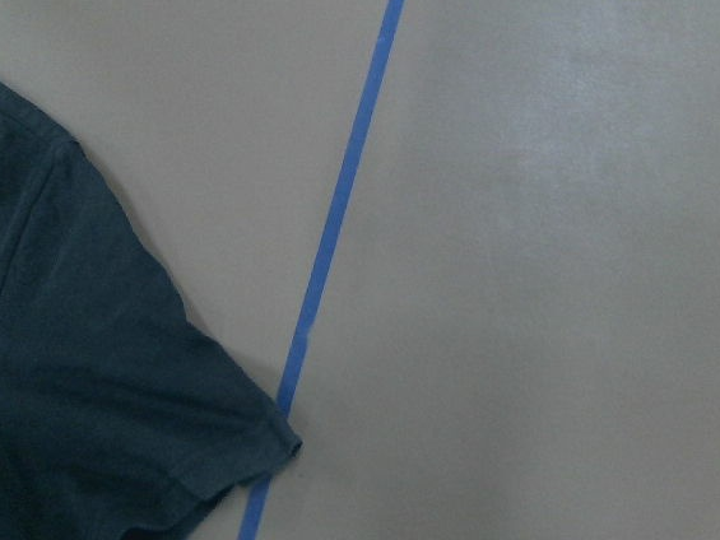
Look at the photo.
The z-distance from the camera to the surface at 93,125 is 391 mm.
Looking through the camera, the surface at 184,148 is about 376 mm away.
The z-distance from the camera to the surface at 641,227 is 315 mm.
The photo places the surface at 96,247 at a depth of 370 mm.
From the surface at 96,247 to the surface at 365,5 it is 225 mm.
From the look of it, the surface at 365,5 is 369 mm from the camera.
